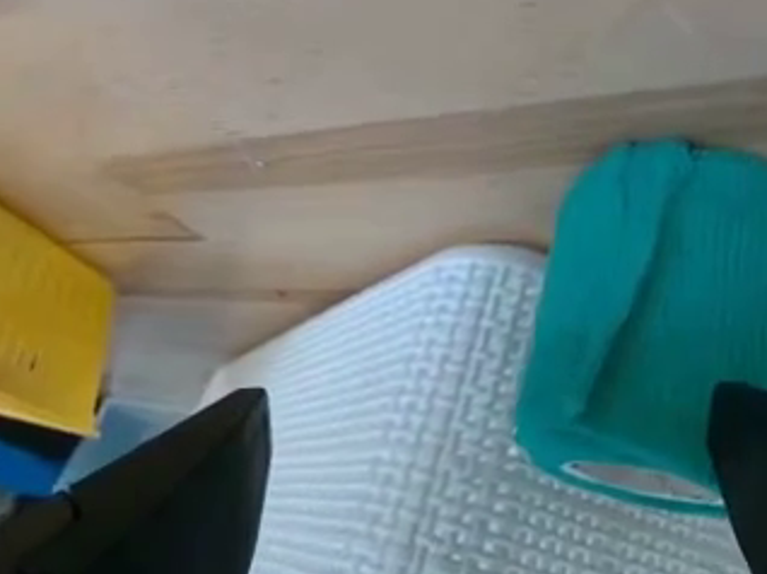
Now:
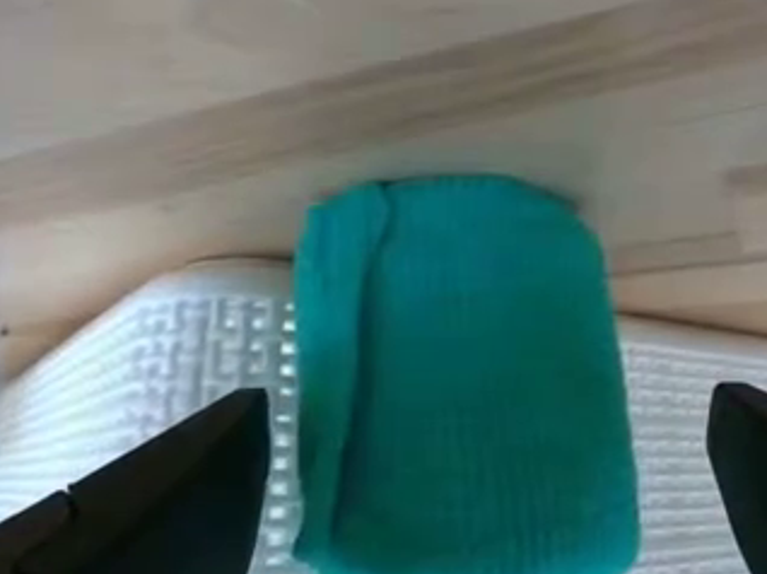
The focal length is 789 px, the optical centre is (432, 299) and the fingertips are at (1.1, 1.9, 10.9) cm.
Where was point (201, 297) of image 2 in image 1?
[491, 262]
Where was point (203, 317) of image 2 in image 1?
[490, 277]
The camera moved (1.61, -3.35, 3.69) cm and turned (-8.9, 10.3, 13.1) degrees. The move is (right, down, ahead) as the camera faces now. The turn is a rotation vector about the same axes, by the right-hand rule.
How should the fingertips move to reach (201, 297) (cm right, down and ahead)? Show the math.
In image 1: (491, 262)
Lens distortion: small
With the camera's turn undone = (491, 262) rotated by (8.9, -10.3, -13.1) degrees = (325, 141)
Shift in y = 141 - 297 = -156 px
Pixels from centre = 141 - 299 = -158 px
Depth = (focal length × move down - pixels from centre × move ahead) / shift = (789 × (-3.35) - (-158) × 3.69) / (-156) = (-2643.15 - (-583.02)) / (-156) = -2060.13 / (-156) = 13.2 cm
Right of the camera = (x - centre x) × depth / focal length = (201 - 432) × 13.2 / 789 = -3.9 cm
Down from the camera = (y - centre y) × depth / focal length = (297 - 299) × 13.2 / 789 = 0.0 cm
Offset = (right, down, depth) - fingertips = (-3.9, 0.0, 13.2) - (1.1, 1.9, 10.9) = (-5.0, -1.9, 2.3) cm
Is that point where the fingertips would close? no
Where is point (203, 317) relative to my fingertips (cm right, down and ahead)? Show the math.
In image 1: (490, 277)
Lens distortion: small
With the camera's turn undone = (490, 277) rotated by (8.9, -10.3, -13.1) degrees = (328, 157)
Shift in y = 157 - 317 = -160 px
Pixels from centre = 157 - 299 = -142 px
Depth = (focal length × move down - pixels from centre × move ahead) / shift = (789 × (-3.35) - (-142) × 3.69) / (-160) = (-2643.15 - (-523.98)) / (-160) = -2119.17 / (-160) = 13.2 cm
Right of the camera = (x - centre x) × depth / focal length = (203 - 432) × 13.2 / 789 = -3.8 cm
Down from the camera = (y - centre y) × depth / focal length = (317 - 299) × 13.2 / 789 = 0.3 cm
Offset = (right, down, depth) - fingertips = (-3.8, 0.3, 13.2) - (1.1, 1.9, 10.9) = (-4.9, -1.6, 2.3) cm
Is that point where the fingertips would close? no
